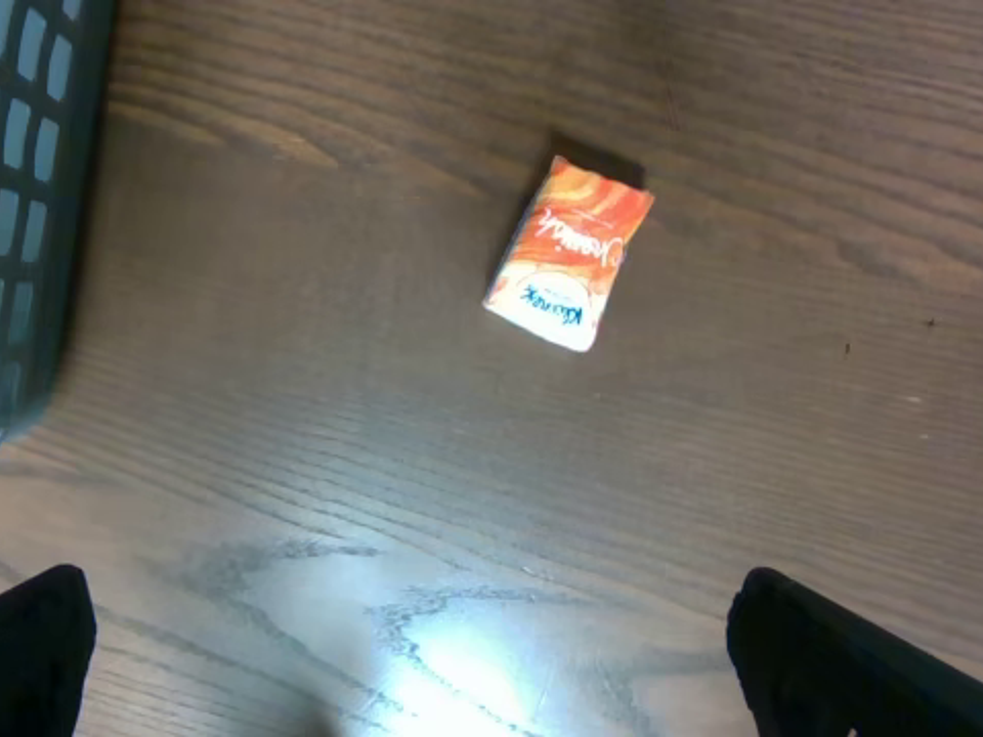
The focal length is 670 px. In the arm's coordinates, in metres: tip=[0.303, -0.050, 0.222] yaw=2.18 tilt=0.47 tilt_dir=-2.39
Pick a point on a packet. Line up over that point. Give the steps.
Packet: pixel (588, 211)
Where the gripper would land: (440, 441)
Offset right in the picture ~ 0.063 m
Offset up in the picture ~ 0.102 m
Picture right, in the arm's axes = (cos(yaw), sin(yaw)) = (cos(2.18), sin(2.18)) = (-0.572, 0.820)
Picture up, in the arm's axes = (-sin(yaw), cos(yaw)) = (-0.820, -0.572)
Move = offset right * picture right + offset up * picture up = 0.063 * (-0.572, 0.820) + 0.102 * (-0.820, -0.572) = (-0.120, -0.007) m
New position = tip + move = (0.303, -0.050) + (-0.120, -0.007) = (0.183, -0.057) m
Length of the move = sqrt((-0.120)**2 + (-0.007)**2) = 0.120 m
Lined up before moving (within 0.02 m)? 0.120 >= 0.02, so no
